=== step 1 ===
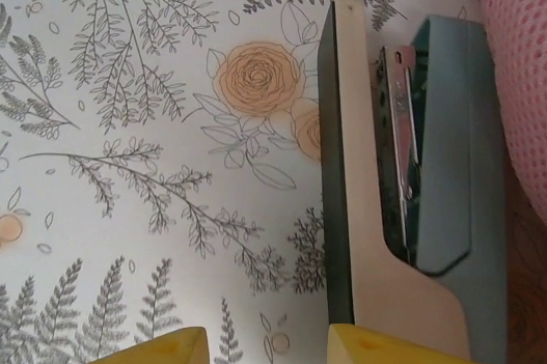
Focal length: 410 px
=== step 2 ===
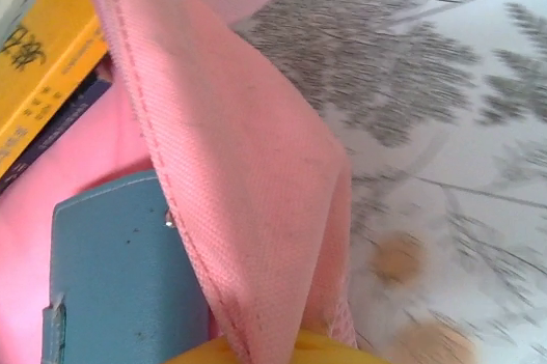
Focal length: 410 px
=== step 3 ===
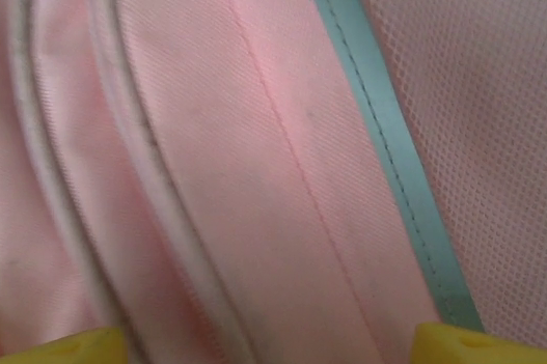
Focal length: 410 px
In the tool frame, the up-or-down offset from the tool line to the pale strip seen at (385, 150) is 3.9 cm up.
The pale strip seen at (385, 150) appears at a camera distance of 10.0 cm.
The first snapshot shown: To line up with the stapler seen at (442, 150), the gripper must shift right.
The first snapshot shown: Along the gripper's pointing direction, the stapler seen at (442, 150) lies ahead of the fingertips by 6.4 cm.
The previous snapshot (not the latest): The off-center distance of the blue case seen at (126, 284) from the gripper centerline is 5.2 cm to the left.
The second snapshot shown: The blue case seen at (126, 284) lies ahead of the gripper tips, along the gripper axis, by 5.2 cm.
